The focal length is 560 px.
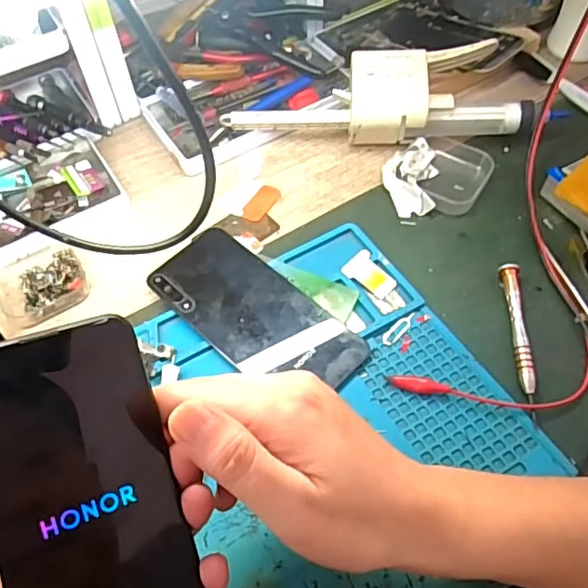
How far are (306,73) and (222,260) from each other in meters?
0.217

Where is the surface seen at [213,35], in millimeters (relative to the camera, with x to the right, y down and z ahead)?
(-74, -236, 522)

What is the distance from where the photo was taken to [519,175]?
0.459 metres

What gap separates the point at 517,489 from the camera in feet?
0.836

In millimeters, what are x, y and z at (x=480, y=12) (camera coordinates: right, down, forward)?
(175, -266, 555)

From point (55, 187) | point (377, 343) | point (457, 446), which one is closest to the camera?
point (457, 446)

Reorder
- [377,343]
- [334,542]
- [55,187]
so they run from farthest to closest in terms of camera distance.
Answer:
[55,187], [377,343], [334,542]

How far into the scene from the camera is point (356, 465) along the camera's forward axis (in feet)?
0.728

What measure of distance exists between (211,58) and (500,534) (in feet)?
1.526

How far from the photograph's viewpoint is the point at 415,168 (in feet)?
1.495

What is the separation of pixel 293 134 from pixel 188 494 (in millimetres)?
354

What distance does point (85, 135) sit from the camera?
48.9 cm

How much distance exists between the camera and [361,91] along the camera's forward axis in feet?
1.491

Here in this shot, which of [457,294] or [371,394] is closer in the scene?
[371,394]

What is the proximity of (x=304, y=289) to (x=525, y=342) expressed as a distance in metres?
0.147

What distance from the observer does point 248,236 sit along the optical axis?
435mm

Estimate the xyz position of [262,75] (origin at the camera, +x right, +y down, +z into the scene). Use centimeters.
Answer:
(-3.0, -20.5, 53.9)

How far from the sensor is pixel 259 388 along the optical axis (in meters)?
0.235

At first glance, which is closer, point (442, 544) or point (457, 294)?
point (442, 544)

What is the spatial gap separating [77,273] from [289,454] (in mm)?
265

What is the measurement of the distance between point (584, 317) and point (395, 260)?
5.05 inches

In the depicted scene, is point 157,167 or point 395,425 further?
point 157,167

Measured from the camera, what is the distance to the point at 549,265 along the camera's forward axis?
0.410m
